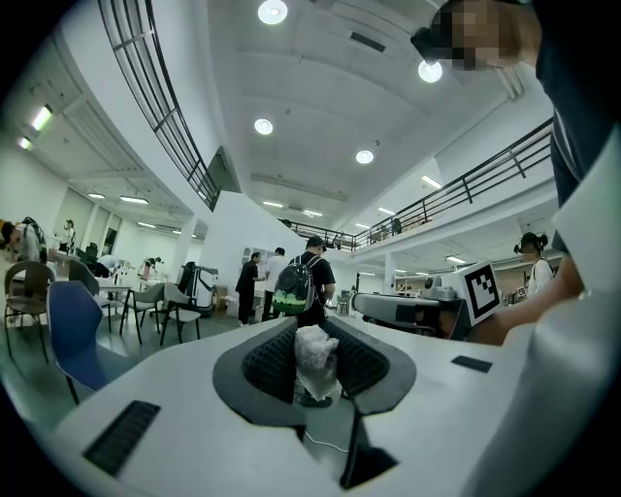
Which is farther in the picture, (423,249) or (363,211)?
(363,211)

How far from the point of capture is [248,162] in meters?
6.442

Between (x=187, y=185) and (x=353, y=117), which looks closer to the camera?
(x=187, y=185)

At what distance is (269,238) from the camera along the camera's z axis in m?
4.873

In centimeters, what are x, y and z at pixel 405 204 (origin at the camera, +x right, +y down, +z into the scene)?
(520.0, -237.0, 716.7)

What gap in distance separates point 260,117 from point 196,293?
6070 millimetres

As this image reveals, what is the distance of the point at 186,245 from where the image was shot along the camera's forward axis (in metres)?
3.314

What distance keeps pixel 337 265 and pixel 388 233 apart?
3024 mm

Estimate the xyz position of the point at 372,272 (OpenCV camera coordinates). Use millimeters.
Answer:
(3370, 1391, 7713)

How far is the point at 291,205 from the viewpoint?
952.6 cm

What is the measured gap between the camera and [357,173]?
6.230 meters

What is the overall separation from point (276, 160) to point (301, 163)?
1.210 m

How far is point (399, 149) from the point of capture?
14.882ft

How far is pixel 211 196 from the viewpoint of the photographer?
453.9 centimetres

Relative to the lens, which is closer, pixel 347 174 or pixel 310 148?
pixel 310 148

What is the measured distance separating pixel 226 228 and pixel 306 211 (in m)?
6.041

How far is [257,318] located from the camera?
3474mm
